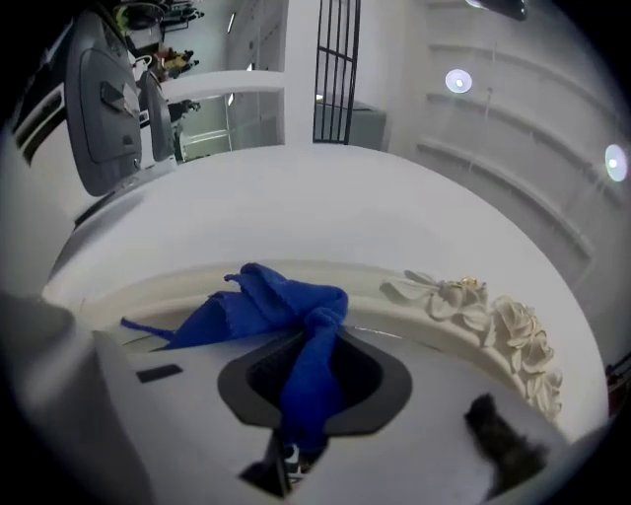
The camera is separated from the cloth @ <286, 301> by 9.9 centimetres.
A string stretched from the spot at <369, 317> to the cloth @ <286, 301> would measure 6.3 centimetres.
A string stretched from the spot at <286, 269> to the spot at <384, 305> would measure 8.3 centimetres.
